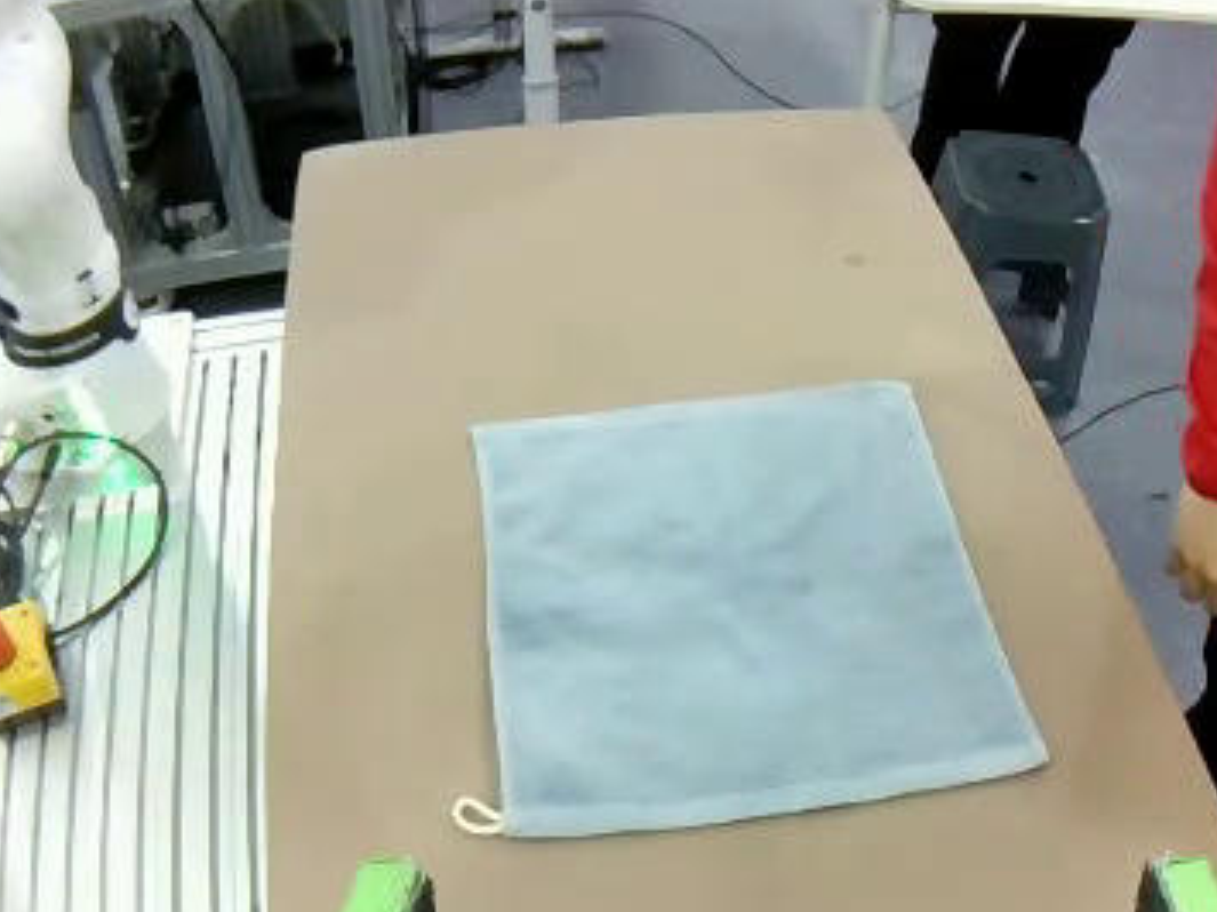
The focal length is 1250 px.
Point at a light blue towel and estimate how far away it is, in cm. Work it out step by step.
Location: (742, 605)
Opposite edges: (488, 638), (975, 583)
Size in the image = √((975 - 488)² + (638 - 583)²) = 490 px
Actual size ≈ 33.4 cm
Depth = focal length × actual size / size in the image = 1250 × 33.4 / 490 = 85.2 cm
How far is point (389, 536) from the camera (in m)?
0.850
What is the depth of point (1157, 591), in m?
2.009
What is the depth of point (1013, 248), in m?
1.969
